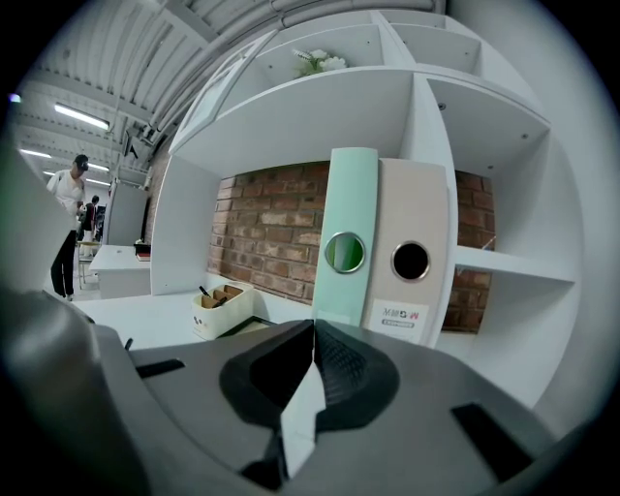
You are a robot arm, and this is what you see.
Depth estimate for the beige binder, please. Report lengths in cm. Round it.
9
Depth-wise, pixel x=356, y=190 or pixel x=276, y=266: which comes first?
pixel x=356, y=190
